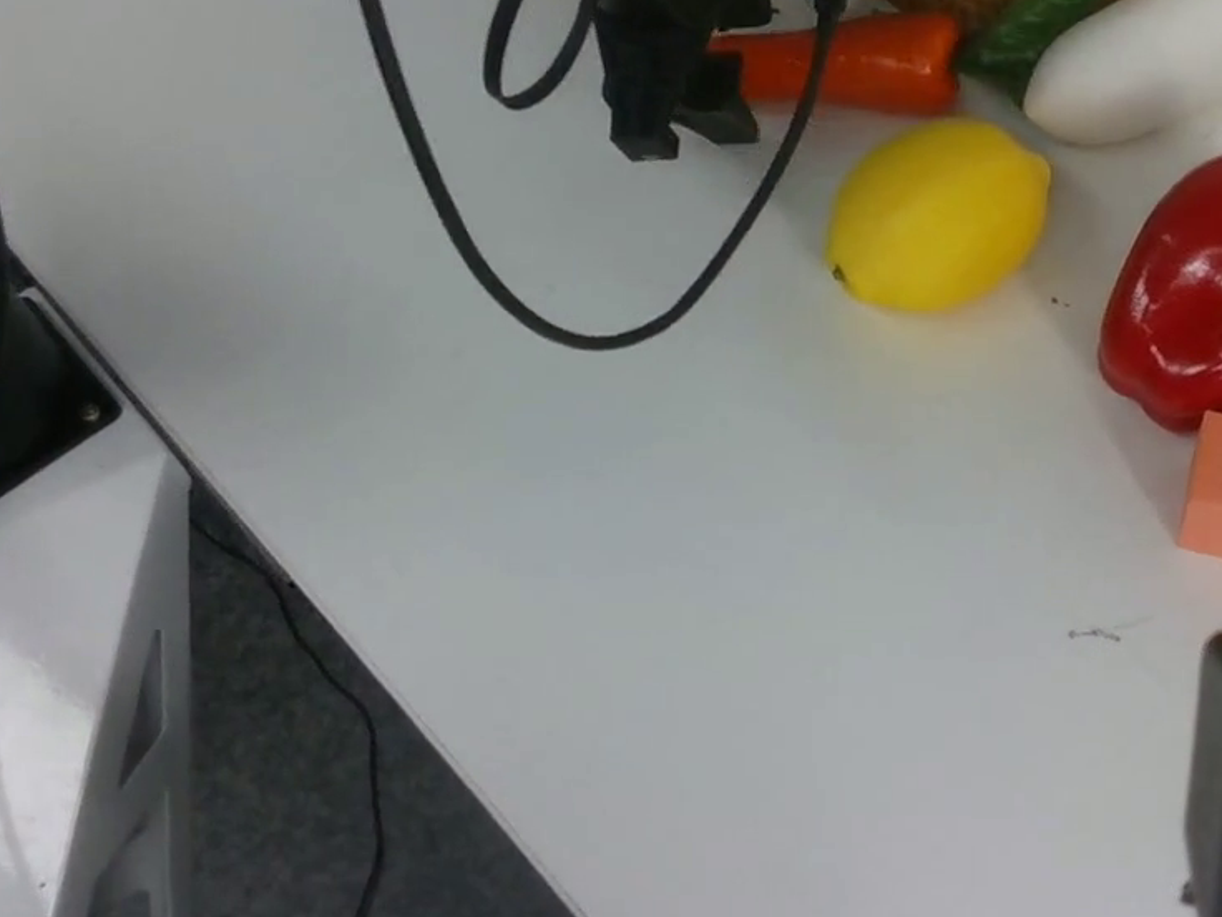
Prompt: Not the length, the width: how wide is the lemon (inches)?
Response: I'd put it at 3.1 inches.

Prompt: How far back from the lens is the lemon (inches)?
Response: It's 21.5 inches away.

